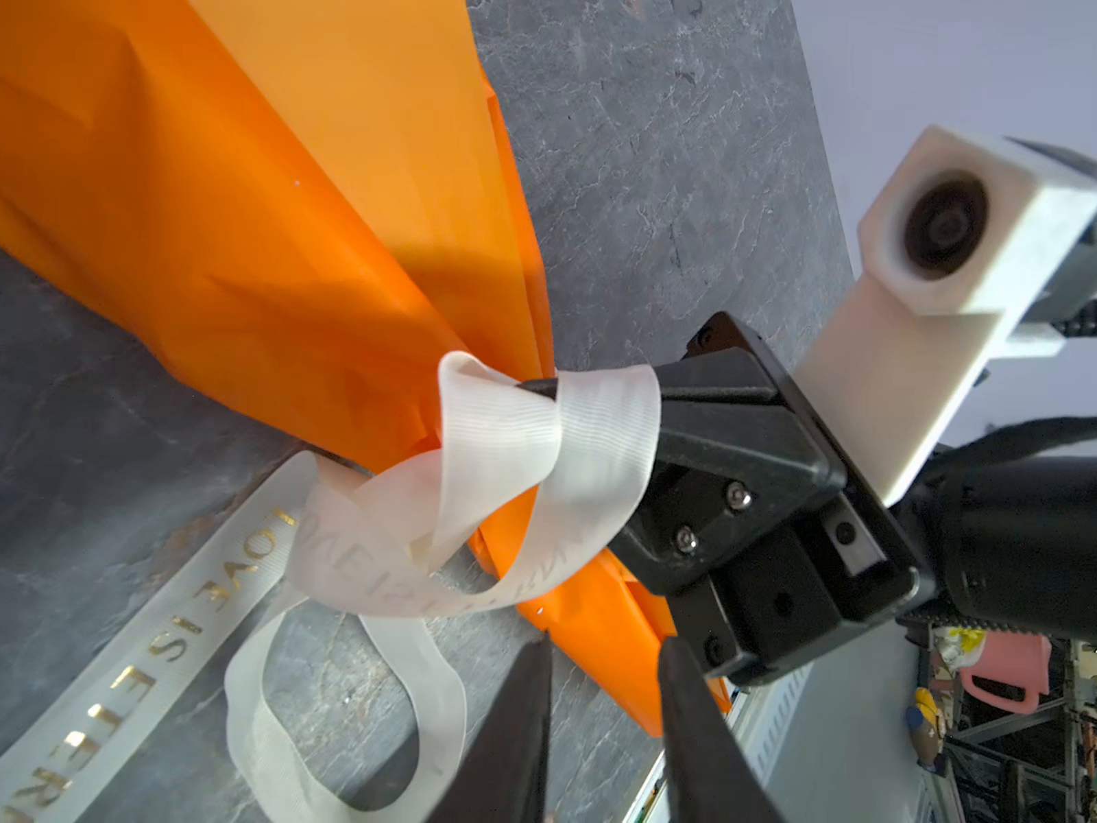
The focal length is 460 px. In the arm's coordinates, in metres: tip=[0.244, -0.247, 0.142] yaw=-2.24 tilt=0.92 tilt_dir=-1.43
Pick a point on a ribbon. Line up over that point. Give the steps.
Ribbon: pixel (499, 443)
Spot straight below the gripper: (376, 577)
Offset right in the image ~ -0.017 m, after correcting for the viewing angle (in raw pixels, the point is right of the landing spot)
Offset up in the image ~ 0.044 m
Image right, in the arm's axes = (cos(yaw), sin(yaw)) = (cos(-2.24), sin(-2.24)) = (-0.620, -0.784)
Image up, in the arm's axes = (-sin(yaw), cos(yaw)) = (0.784, -0.620)
Move = offset right * image right + offset up * image up = -0.017 * (-0.620, -0.784) + 0.044 * (0.784, -0.620) = (0.045, -0.014) m
Goal = tip + move = (0.244, -0.247) + (0.045, -0.014) = (0.289, -0.261) m
Length of the move = sqrt(0.045**2 + (-0.014)**2) = 0.047 m
Already lined up (within 0.02 m)? 0.047 >= 0.02, so no
